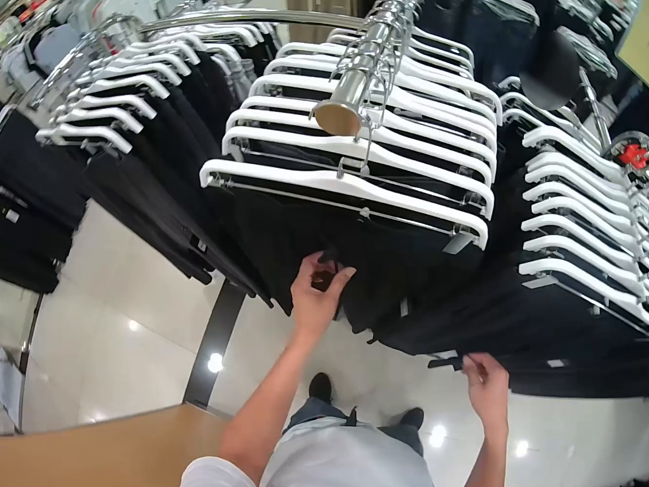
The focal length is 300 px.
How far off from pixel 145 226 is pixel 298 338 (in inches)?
25.35

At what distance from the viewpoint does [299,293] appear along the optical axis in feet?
1.498

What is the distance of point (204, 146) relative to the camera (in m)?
0.544

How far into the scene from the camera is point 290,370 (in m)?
0.426

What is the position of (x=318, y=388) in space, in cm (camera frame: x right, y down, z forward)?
(-3.0, 68.0, 129.3)

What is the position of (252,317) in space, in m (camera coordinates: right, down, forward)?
(-0.358, 0.362, 1.413)

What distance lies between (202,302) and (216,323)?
13.3cm

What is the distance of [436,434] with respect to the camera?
2615mm

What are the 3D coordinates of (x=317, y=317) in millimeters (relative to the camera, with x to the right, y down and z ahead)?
(-10, 110, 441)

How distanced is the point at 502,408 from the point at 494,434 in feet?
0.148

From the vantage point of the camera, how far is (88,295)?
150.9 centimetres

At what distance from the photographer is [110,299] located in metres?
1.475

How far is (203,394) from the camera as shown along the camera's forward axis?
50.57 inches

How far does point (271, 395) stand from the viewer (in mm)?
403

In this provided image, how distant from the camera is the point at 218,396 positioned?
1.289 m

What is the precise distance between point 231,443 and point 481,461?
0.408 meters
